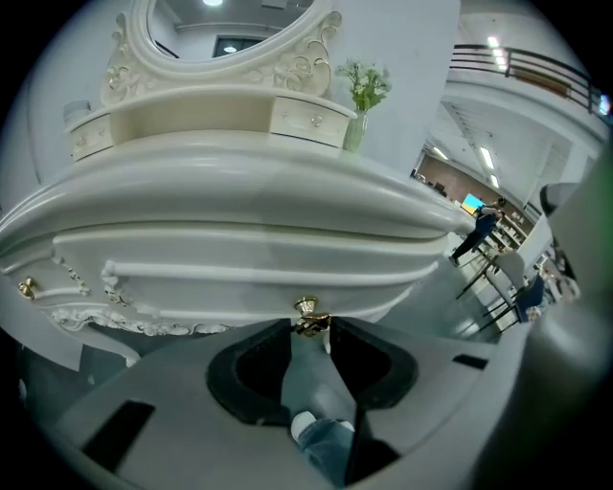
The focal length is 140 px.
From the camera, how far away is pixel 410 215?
0.244ft

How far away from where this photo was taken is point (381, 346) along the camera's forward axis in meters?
0.055

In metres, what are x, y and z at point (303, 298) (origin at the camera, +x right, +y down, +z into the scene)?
(-0.003, 0.038, 0.100)

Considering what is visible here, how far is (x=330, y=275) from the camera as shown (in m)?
0.093

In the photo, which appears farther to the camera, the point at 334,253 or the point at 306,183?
the point at 334,253

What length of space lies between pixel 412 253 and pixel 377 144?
575 mm

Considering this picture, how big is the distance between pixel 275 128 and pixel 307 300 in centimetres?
32.6

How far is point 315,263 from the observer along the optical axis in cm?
8.6

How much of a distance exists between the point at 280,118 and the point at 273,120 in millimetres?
14

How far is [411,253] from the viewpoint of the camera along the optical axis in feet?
0.301

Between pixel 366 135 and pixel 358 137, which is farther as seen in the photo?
pixel 366 135

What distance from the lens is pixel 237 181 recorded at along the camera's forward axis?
4.9 cm

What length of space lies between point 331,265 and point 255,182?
0.063 metres

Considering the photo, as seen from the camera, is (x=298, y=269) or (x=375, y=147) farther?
(x=375, y=147)

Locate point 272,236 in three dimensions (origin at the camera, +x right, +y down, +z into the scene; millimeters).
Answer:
(-18, -5, 71)

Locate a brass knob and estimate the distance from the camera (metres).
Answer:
(307, 307), 0.100 metres

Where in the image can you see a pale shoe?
(305,422)

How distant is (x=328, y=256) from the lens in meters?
0.083

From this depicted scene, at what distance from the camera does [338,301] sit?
10.7 centimetres
